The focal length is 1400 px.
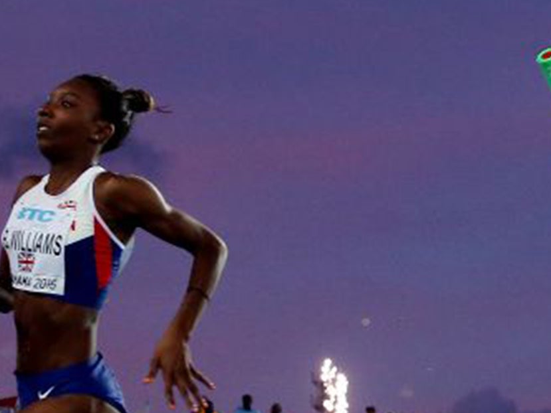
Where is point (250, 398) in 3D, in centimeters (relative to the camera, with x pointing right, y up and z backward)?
(-37, -283, -2058)

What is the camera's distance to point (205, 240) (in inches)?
232

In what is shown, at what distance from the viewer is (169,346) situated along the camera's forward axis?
18.1ft

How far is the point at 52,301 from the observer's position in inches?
233

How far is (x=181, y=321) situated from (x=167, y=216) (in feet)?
1.51

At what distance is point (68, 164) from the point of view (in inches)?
245

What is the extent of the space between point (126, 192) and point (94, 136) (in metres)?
0.48

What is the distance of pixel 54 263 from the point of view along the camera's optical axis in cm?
590

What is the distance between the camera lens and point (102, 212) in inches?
235

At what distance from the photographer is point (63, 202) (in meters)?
6.03

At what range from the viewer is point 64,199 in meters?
6.04

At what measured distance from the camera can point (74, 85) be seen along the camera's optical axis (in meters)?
6.34

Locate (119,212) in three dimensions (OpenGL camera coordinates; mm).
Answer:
(-650, -26, -5954)

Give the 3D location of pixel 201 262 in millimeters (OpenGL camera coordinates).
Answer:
(-307, -236, -5891)
